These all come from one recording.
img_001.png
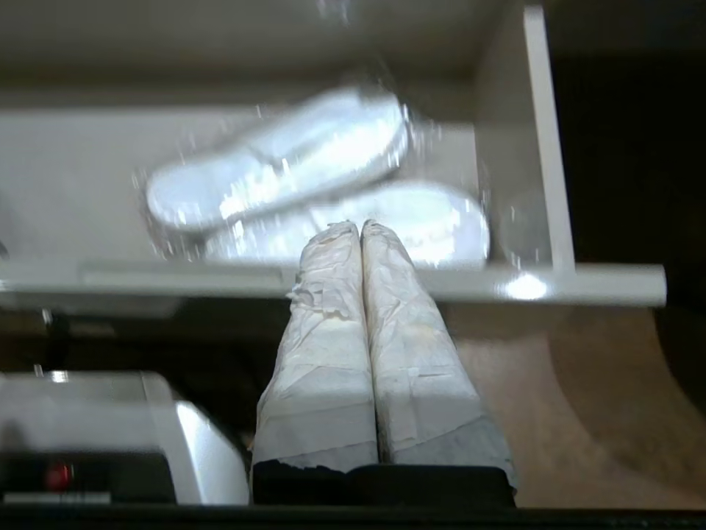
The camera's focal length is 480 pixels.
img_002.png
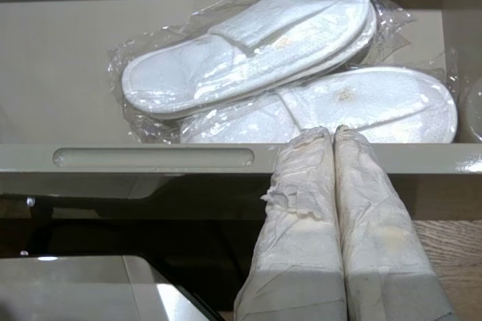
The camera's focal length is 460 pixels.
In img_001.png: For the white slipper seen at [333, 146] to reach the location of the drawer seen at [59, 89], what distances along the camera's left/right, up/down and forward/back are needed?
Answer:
0.320 metres left, then 0.089 metres up, then 0.084 metres forward
